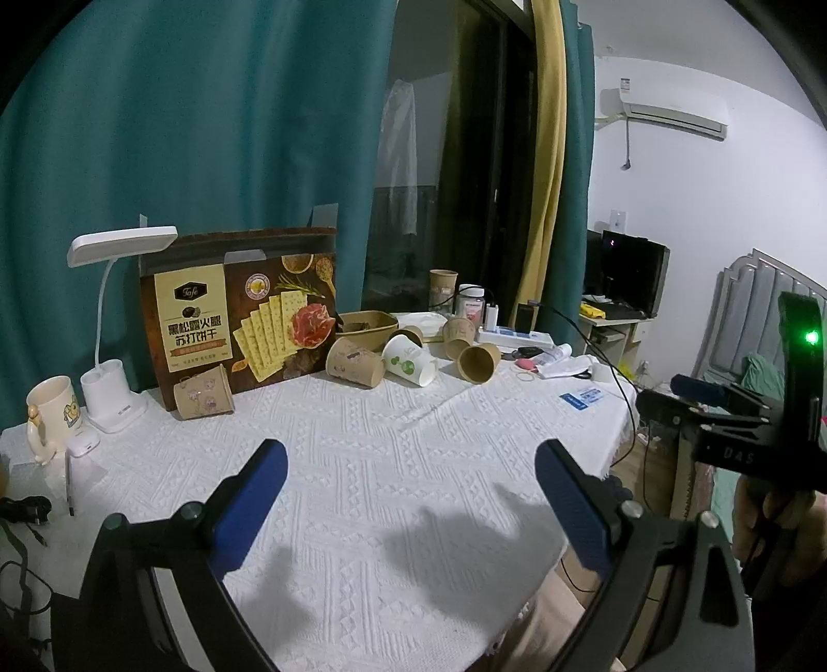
Operator: Longest visible extent of the brown cup located at (351, 362)?
A. 0.101 m
B. 0.057 m
Robot: A
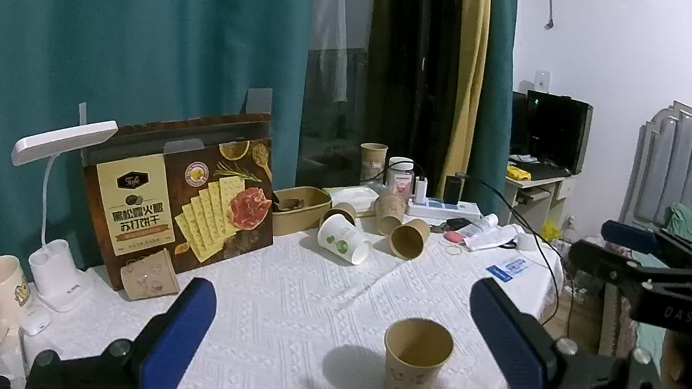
Operator: Longest visible extent of the white cup located at (338, 235)?
A. 0.104 m
B. 0.068 m
Robot: A
